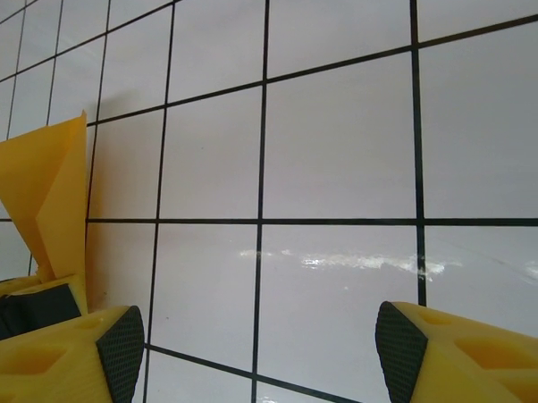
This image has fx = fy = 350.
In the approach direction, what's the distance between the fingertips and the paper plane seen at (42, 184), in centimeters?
20.5 centimeters.
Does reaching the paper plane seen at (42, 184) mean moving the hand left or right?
Left.
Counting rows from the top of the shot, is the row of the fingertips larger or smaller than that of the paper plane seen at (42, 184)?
Larger.
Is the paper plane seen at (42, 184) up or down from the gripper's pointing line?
Down.
